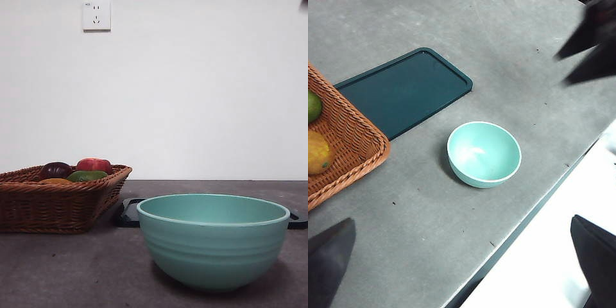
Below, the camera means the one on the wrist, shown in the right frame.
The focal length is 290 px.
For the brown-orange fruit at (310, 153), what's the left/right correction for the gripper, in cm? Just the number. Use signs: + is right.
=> -21.1
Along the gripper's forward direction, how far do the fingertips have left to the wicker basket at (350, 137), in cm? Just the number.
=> 33.5
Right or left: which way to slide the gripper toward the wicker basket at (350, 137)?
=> left
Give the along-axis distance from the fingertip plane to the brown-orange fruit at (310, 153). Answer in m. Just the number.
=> 0.270
